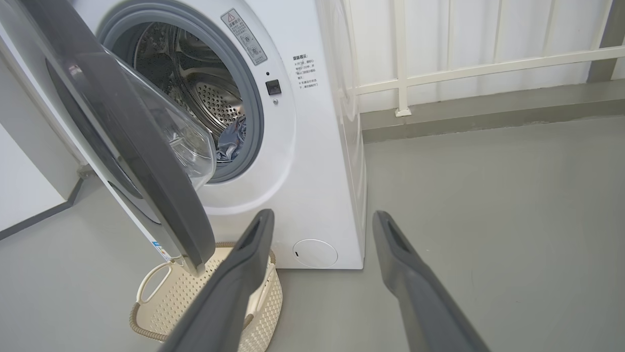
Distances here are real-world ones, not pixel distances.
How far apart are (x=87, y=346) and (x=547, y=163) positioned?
1368 mm

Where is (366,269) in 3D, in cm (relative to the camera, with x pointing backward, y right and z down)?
(-57.3, 12.6, 21.8)

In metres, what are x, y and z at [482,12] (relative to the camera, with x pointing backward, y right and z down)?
(-0.883, 0.635, -0.608)

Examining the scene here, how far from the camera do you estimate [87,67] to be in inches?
6.42

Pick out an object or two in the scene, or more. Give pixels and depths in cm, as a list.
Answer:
- round filter cap (315, 253): 54.7 cm

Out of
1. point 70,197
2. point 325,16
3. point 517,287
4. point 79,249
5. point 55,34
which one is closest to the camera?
point 55,34

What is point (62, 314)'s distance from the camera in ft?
2.180

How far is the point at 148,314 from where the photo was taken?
494mm

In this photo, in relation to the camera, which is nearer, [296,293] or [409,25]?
[296,293]

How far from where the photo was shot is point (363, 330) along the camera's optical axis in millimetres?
460

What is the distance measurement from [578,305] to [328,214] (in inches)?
18.43

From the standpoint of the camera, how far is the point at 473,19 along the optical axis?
2.950 ft

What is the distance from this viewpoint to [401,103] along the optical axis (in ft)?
3.407

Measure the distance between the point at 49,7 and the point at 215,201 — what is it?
424 millimetres

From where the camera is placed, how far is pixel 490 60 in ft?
3.148

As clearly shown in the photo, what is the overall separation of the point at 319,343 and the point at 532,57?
1249mm

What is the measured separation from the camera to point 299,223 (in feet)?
1.663

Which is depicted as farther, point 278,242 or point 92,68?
point 278,242
